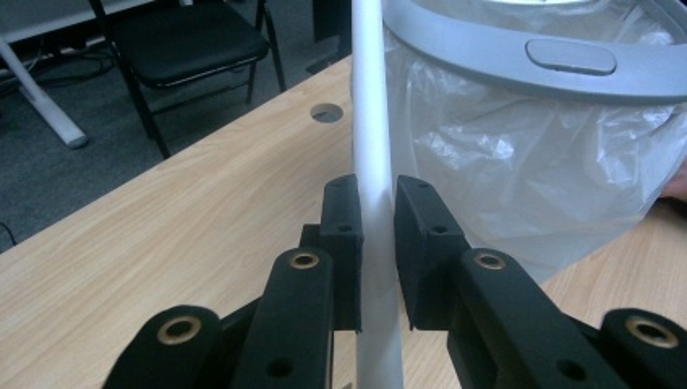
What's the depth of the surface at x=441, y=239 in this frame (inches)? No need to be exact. 3
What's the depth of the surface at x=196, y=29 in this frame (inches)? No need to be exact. 41
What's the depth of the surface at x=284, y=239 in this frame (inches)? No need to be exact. 15
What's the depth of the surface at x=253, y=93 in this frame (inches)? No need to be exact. 61
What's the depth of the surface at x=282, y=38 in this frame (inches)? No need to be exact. 75
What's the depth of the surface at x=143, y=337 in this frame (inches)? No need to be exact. 2
